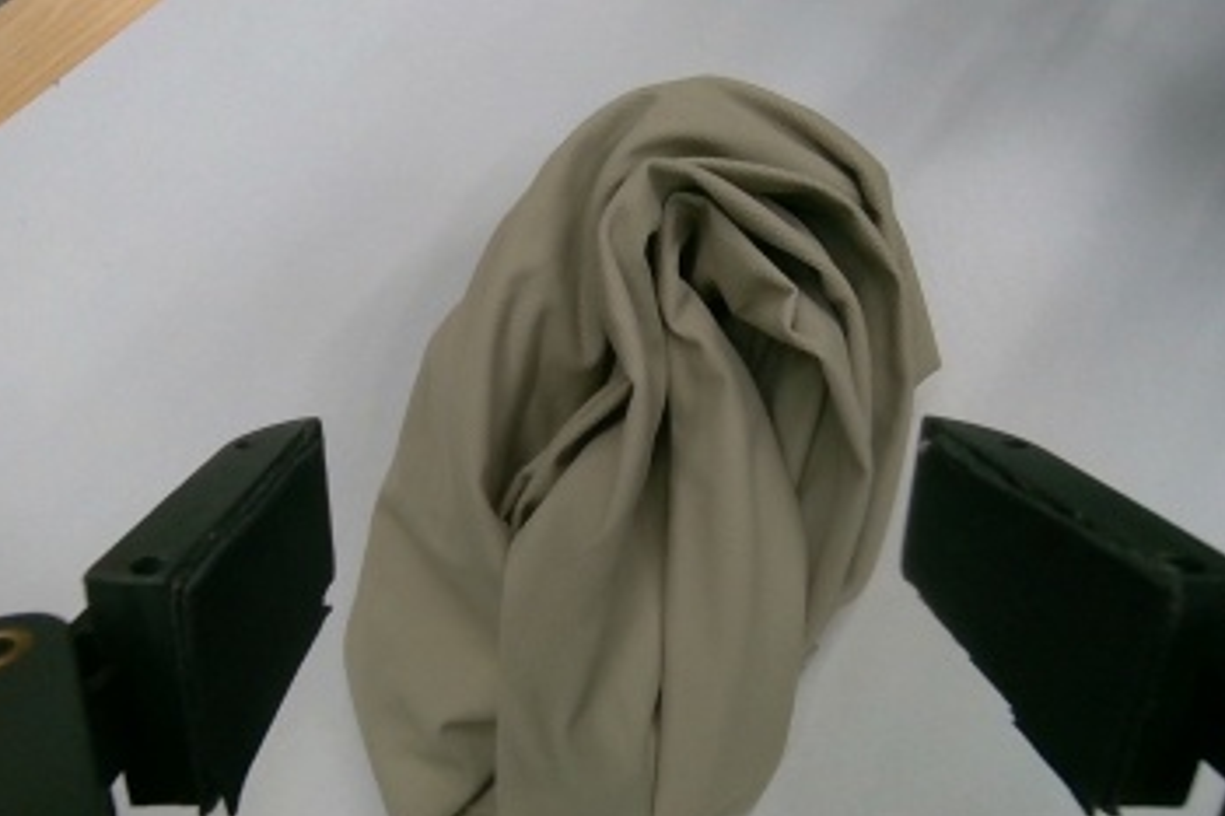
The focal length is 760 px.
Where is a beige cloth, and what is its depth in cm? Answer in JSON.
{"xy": [635, 506], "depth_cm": 17.6}
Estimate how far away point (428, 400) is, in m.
0.202
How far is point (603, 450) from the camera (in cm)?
18.2
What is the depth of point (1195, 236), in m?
0.283
